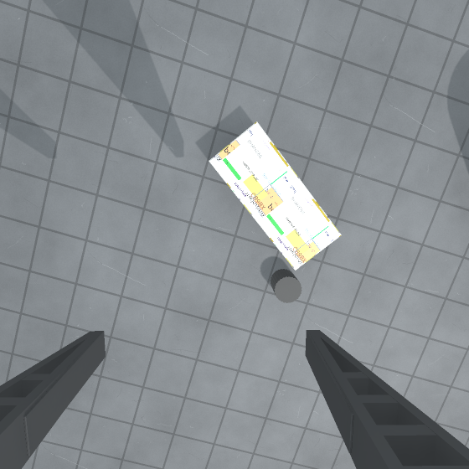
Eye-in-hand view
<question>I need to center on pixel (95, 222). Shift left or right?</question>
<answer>left</answer>
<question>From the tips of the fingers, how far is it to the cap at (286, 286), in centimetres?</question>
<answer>13.5 cm</answer>
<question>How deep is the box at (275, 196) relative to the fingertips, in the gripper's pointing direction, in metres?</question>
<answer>0.117 m</answer>
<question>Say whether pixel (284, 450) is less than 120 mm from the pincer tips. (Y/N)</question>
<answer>N</answer>
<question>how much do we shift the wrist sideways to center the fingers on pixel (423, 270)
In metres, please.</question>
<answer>right by 0.177 m</answer>
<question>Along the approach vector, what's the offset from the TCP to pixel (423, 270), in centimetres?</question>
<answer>14.9 cm</answer>
